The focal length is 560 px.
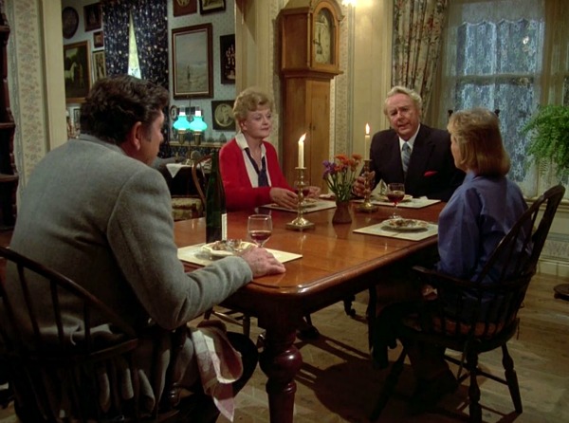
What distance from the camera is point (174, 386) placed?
1.32m

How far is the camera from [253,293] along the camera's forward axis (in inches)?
56.2

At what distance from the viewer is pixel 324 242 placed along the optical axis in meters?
1.91

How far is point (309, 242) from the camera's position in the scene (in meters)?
1.90

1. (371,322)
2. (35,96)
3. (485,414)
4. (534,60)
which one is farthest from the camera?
(534,60)

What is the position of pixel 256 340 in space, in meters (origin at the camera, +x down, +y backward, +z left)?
(0.68, -2.94, 0.15)

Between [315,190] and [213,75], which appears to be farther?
[213,75]

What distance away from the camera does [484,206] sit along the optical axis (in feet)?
5.94

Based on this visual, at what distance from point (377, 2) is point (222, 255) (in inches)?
148

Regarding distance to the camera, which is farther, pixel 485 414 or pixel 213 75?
pixel 213 75

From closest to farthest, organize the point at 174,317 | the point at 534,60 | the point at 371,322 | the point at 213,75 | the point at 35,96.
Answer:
the point at 174,317
the point at 371,322
the point at 35,96
the point at 534,60
the point at 213,75

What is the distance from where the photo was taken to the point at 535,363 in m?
2.65

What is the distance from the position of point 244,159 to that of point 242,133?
16 cm

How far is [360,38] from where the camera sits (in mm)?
4855

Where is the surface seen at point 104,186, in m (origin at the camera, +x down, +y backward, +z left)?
(-0.05, -1.18, 0.38)

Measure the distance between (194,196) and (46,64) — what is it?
6.10 feet

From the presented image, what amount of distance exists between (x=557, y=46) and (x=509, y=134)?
0.70 m

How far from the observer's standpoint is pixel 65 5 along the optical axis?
7.94 meters

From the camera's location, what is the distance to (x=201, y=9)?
6375mm

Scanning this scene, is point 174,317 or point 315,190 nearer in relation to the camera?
point 174,317

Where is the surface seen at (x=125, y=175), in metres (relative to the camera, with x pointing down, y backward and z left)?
(-0.07, -1.18, 0.33)

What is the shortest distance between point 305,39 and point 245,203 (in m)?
1.85

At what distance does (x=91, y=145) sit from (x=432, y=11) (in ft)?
12.4
